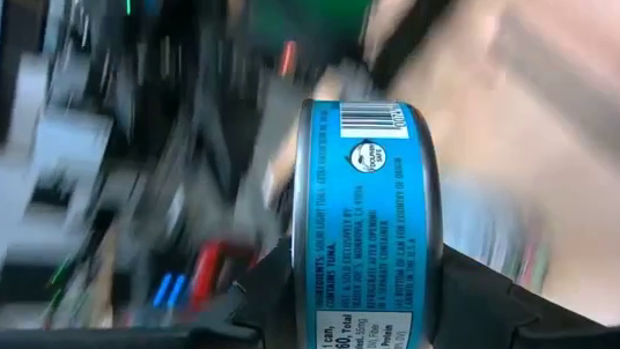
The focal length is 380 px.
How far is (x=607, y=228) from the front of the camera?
0.747 ft

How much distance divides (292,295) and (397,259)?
0.077 ft

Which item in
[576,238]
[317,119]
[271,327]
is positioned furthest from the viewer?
[576,238]

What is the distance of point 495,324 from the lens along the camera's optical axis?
0.199 ft

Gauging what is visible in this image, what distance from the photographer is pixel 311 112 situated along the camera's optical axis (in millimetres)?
94

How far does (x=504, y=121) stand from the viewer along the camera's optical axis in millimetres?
319

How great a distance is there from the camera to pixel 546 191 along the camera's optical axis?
26.5 cm

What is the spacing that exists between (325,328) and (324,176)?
0.112ft

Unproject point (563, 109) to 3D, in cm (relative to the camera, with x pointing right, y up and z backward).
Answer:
(20.1, 5.2, -28.9)

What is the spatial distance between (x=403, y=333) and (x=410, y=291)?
1.1cm

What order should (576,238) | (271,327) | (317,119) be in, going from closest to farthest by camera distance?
(271,327)
(317,119)
(576,238)

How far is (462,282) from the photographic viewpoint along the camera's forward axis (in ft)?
0.241

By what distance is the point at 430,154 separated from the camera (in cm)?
8.6

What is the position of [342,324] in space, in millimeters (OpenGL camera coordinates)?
(7, -33, -81)

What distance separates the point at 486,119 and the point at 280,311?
0.320 m

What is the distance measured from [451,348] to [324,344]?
0.028 metres

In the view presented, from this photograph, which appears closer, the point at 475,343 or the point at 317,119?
the point at 475,343

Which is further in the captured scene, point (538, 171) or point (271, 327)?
point (538, 171)

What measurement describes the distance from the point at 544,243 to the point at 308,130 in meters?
0.232

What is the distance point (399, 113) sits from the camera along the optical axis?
94 millimetres

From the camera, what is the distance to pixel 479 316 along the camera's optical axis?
66 millimetres

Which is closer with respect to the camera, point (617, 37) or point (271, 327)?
point (271, 327)

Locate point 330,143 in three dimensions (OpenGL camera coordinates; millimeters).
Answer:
(5, 7, -86)
